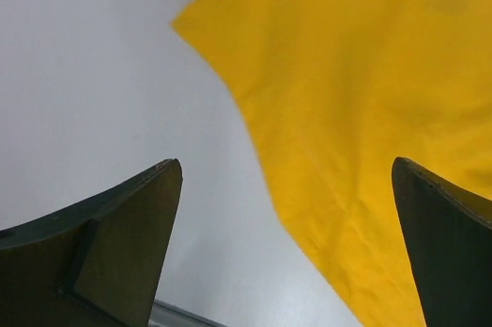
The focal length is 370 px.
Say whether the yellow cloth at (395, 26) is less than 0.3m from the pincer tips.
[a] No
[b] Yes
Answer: [b] Yes
